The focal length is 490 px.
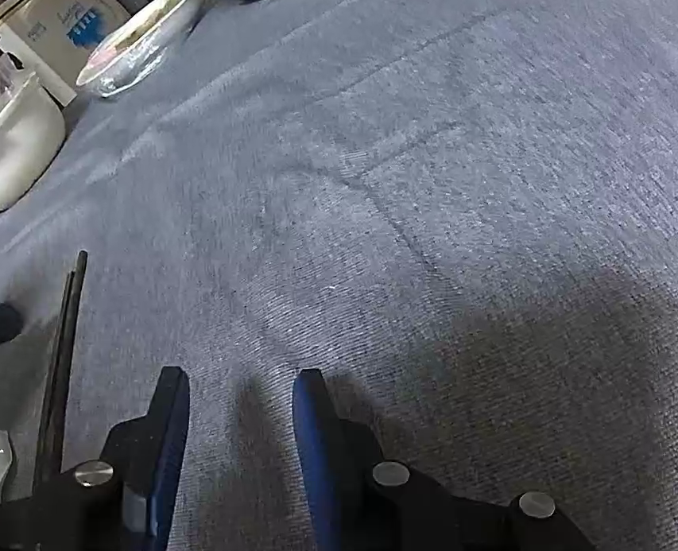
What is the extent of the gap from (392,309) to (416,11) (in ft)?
0.613

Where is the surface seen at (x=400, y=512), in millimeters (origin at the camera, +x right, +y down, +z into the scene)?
(12, 39, 75)

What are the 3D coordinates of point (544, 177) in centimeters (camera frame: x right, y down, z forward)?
(6.7, -3.0, 14.6)

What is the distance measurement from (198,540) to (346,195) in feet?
0.434

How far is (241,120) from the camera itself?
0.266 metres

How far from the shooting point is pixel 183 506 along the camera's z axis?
13.8cm

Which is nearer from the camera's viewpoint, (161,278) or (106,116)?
(161,278)

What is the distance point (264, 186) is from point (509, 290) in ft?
0.413

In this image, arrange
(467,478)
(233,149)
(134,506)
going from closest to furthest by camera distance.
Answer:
(134,506)
(467,478)
(233,149)

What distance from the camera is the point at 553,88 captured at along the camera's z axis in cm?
16.4

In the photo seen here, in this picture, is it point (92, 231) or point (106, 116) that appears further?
point (106, 116)

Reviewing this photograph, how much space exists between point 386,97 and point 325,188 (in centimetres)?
5.5

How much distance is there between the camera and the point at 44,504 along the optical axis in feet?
0.208

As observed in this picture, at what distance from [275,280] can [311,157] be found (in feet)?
0.209

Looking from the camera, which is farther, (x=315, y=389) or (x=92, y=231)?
(x=92, y=231)

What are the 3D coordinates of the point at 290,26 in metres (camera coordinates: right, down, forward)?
(-0.029, -0.180, 0.321)

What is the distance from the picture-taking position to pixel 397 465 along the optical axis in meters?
0.087

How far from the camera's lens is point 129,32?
1.763 feet

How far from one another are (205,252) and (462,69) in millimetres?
140

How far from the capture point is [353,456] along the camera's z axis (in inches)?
3.63

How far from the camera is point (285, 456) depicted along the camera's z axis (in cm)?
13.4

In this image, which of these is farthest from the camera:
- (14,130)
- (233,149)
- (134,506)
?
(14,130)

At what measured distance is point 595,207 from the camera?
13.1 cm
